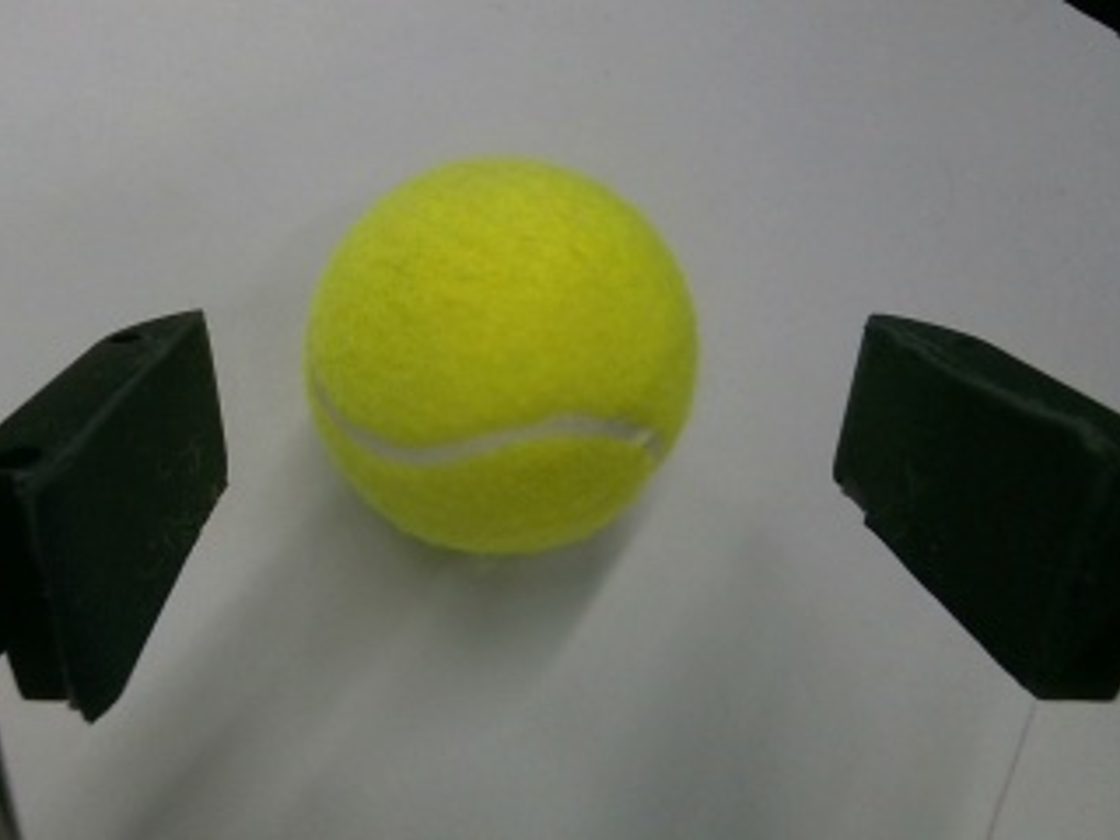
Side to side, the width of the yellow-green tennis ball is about 5.9 cm.
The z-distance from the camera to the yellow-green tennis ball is 10.1 cm.
